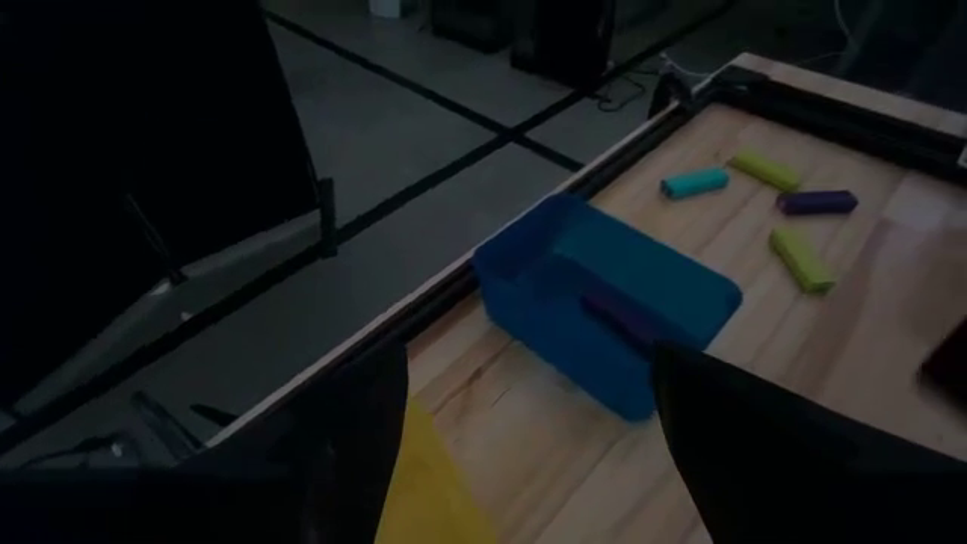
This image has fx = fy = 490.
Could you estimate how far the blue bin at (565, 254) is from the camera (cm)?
48 centimetres
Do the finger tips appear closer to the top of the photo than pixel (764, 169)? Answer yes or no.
no
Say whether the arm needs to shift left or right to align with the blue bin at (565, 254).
right
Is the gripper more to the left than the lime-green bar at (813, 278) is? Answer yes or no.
yes
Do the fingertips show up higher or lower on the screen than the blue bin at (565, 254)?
lower
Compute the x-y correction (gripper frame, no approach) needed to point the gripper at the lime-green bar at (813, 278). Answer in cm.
right by 29 centimetres; down by 10 centimetres
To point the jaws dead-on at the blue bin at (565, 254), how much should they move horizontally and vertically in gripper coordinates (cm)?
right by 7 centimetres; down by 9 centimetres
